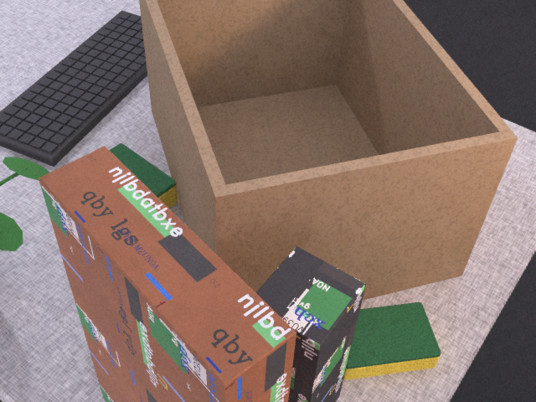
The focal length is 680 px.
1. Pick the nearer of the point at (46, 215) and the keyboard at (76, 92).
The point at (46, 215).
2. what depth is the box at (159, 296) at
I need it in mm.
394 millimeters.
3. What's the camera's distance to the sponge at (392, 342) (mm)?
712 millimeters.
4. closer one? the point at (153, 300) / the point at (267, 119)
The point at (153, 300).
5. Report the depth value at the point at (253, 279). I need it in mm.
688 millimeters.
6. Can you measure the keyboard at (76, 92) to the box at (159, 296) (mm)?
679 millimeters.
